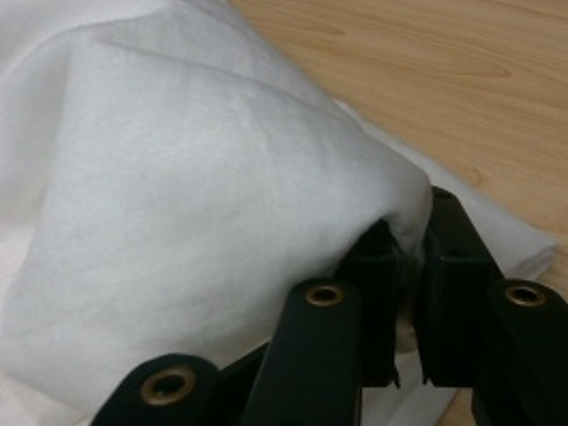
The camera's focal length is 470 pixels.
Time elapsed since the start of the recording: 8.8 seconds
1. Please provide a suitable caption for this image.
A black robotic gripper grasps a white cloth above a wood-grain surface.
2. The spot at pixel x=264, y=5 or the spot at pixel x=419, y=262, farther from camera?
The spot at pixel x=264, y=5.
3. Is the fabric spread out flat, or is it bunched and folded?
The fabric is bunched and loosely folded.
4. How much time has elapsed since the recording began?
8.8 seconds
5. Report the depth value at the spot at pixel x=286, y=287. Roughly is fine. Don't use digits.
Eighty-six millimetres.
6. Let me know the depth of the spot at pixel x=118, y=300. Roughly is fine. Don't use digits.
Ninety-two millimetres.
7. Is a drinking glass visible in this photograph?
No, there is no drinking glass visible in the photograph.
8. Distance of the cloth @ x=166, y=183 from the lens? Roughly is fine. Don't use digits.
Eighty-nine millimetres.
